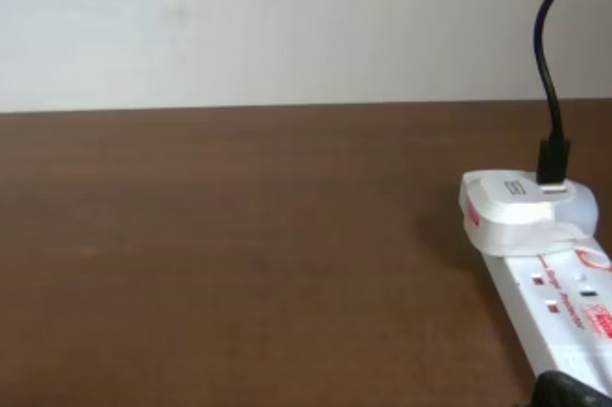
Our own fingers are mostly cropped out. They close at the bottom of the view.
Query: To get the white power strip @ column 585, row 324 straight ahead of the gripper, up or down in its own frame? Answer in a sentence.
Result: In the gripper frame, pointing straight at the white power strip @ column 585, row 324 requires the gripper to move down.
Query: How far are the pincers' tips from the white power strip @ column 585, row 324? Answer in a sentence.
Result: The gap between the jaw tips and the white power strip @ column 585, row 324 is about 0.273 m.
